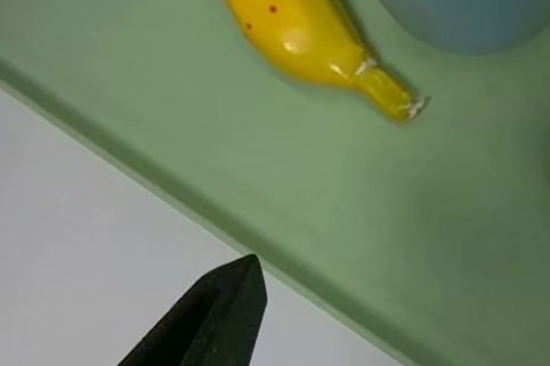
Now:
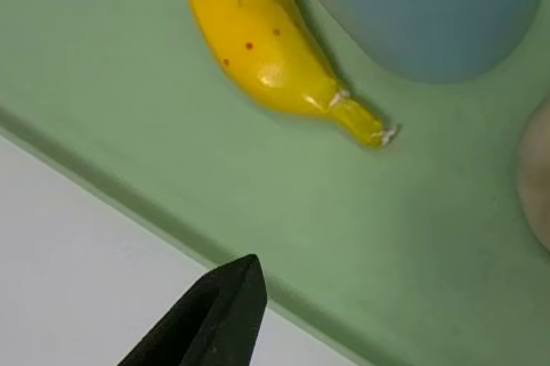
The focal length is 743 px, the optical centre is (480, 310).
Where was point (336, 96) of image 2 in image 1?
[362, 65]
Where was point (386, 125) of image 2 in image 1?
[414, 97]
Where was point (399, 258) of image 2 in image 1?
[424, 238]
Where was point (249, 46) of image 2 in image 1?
[273, 9]
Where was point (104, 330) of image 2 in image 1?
[115, 303]
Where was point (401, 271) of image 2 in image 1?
[425, 252]
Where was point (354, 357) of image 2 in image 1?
[374, 340]
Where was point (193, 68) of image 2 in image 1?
[213, 33]
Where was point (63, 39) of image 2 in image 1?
out of view
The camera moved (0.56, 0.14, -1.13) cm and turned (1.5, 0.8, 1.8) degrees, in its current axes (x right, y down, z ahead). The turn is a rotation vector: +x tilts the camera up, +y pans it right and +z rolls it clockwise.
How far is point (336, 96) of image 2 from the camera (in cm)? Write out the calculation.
In image 1: (362, 65)
Lens distortion: small
Without the rotation = (362, 65) rotated by (-1.5, -0.8, -1.8) degrees = (345, 90)
Disparity in x = 345 - 336 = 9 px, too small to triangulate
Depth: about 25.5 cm
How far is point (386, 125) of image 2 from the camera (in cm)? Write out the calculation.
In image 1: (414, 97)
Lens distortion: small
Without the rotation = (414, 97) rotated by (-1.5, -0.8, -1.8) degrees = (398, 120)
Disparity in x = 398 - 386 = 12 px
Pixels from centre = 398 - 480 = -82 px
Depth = (focal length * move right - pixels from centre * move ahead) / disparity = (743 * 0.56 - (-82) * (-1.13)) / 12 = (416.08 - 92.66) / 12 = 323.42 / 12 = 27.0 cm
